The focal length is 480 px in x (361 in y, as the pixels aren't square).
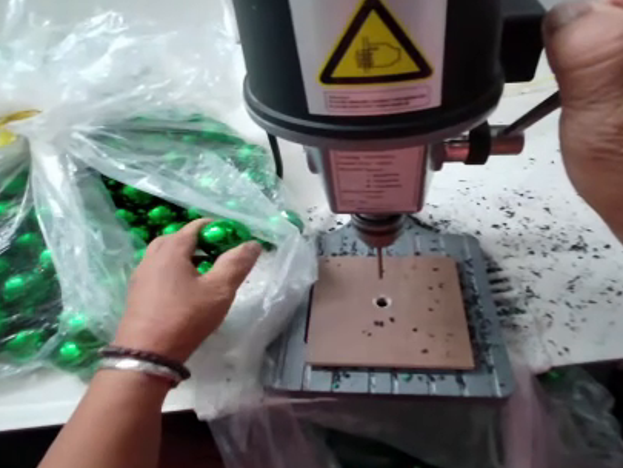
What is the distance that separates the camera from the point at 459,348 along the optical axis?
0.340 metres

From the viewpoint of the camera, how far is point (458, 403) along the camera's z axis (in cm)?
35.4

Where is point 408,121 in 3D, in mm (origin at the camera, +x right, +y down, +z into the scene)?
(29, -45, 138)

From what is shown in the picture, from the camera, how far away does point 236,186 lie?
0.416 m

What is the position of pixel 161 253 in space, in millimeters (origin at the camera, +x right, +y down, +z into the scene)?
(-101, 16, 330)

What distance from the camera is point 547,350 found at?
36.4 centimetres

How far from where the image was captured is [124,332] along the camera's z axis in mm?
300

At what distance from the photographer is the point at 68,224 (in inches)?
14.50

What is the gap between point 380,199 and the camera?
21.4cm

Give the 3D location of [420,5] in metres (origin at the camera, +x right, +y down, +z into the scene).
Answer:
(0.027, -0.074, 0.108)

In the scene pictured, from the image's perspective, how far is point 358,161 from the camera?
0.190m

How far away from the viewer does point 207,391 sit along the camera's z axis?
1.227 ft
